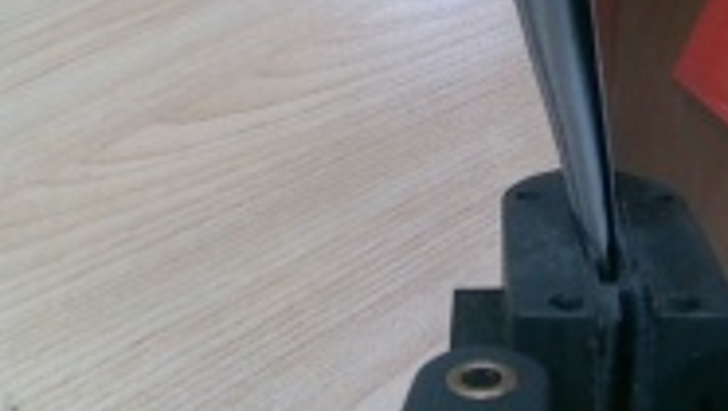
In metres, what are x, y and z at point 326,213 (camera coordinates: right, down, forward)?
(-0.009, 0.002, 0.226)

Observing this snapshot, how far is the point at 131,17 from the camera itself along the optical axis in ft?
0.908

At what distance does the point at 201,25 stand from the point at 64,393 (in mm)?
119

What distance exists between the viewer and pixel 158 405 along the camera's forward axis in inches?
7.92

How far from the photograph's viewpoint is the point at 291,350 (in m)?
0.205

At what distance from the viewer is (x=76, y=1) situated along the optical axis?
0.929 feet

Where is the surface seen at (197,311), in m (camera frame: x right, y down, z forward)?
(-0.039, 0.025, 0.214)

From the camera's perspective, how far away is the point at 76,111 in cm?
25.6

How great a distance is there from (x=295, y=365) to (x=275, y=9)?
0.121 meters

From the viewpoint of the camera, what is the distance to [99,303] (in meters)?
0.218

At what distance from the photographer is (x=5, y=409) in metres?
0.206

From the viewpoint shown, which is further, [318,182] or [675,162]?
[318,182]

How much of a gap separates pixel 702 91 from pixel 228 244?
0.136 m

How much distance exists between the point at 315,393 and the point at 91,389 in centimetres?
5.1

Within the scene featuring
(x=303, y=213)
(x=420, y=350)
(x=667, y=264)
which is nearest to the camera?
(x=667, y=264)

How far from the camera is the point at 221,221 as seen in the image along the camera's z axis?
228 millimetres

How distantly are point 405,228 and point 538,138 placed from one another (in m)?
0.046

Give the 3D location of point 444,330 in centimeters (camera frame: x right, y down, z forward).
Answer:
(2.0, 3.0, 20.3)

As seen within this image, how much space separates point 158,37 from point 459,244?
0.390 ft

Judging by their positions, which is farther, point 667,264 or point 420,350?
point 420,350

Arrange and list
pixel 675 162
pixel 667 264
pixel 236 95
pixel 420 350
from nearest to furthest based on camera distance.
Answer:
pixel 667 264 → pixel 675 162 → pixel 420 350 → pixel 236 95

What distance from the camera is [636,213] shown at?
93 millimetres

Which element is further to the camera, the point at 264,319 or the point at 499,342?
the point at 264,319
